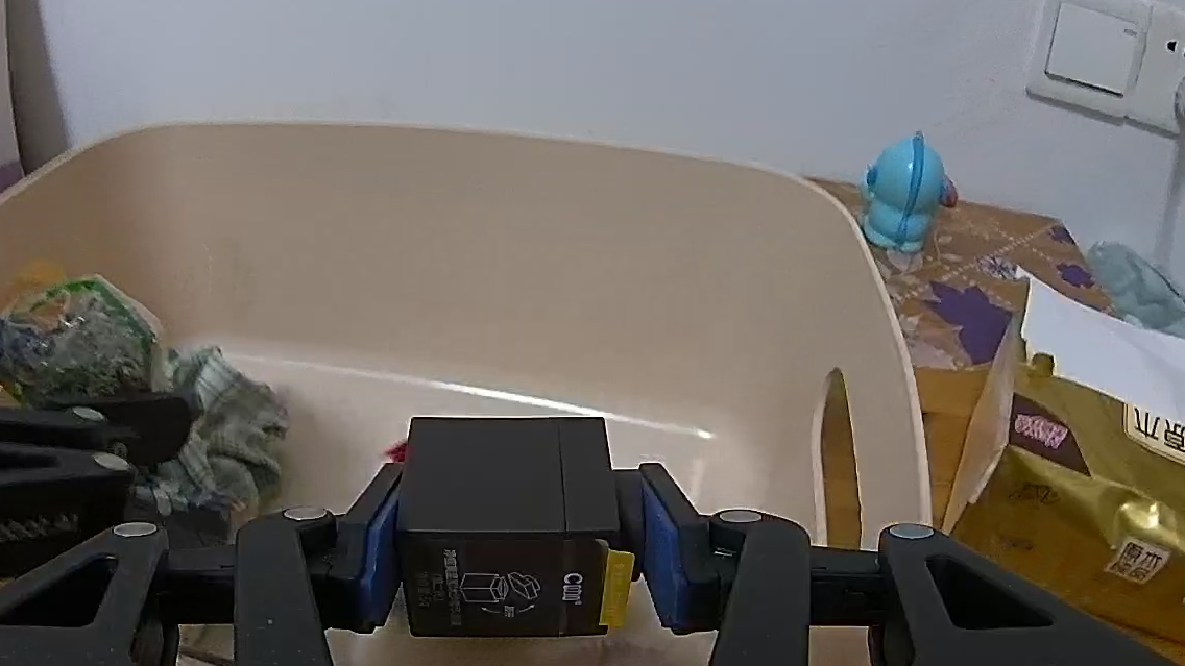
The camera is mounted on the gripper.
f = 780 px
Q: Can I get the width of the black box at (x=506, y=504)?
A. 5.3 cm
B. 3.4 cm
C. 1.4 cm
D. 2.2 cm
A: B
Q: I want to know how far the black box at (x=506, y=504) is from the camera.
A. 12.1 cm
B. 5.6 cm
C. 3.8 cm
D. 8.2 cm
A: A
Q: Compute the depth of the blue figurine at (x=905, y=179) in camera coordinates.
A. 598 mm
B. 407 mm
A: B
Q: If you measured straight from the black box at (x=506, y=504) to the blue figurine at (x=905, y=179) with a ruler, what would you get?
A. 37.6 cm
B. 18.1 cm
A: A
